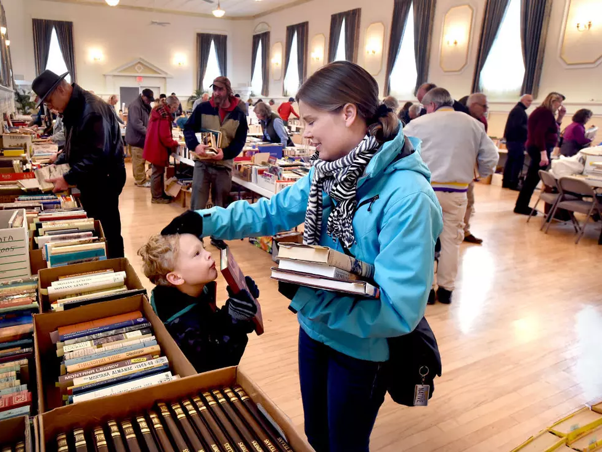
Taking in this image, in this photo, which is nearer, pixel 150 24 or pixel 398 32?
pixel 398 32

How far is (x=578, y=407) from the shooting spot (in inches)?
99.8

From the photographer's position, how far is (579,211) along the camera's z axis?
578cm

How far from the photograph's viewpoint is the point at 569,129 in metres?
7.90

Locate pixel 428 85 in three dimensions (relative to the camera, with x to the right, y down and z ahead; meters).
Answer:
(1.59, -1.76, 5.50)

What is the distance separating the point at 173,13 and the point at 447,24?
12.7m

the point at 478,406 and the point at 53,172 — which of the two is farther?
the point at 53,172

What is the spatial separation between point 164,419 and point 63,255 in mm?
1221

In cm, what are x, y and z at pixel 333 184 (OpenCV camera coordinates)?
(9, -12, 127)

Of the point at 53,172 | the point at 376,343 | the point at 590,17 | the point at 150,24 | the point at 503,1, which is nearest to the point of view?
the point at 376,343

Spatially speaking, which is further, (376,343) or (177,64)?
(177,64)

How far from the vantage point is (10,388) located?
3.61 feet

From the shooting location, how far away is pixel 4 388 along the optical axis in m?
1.12

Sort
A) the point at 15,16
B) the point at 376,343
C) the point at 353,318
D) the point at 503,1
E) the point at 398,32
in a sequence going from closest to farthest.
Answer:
the point at 353,318 → the point at 376,343 → the point at 503,1 → the point at 398,32 → the point at 15,16

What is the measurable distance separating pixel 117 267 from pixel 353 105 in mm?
1188

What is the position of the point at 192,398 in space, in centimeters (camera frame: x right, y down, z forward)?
(-25, 40, 101)

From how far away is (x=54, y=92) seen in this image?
3.02m

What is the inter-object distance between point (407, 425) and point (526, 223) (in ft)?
16.9

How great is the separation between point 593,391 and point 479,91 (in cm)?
973

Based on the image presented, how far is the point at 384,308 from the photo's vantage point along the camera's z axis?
1.07 m

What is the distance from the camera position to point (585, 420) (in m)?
1.58

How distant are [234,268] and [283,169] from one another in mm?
3513

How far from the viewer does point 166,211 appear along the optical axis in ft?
20.8
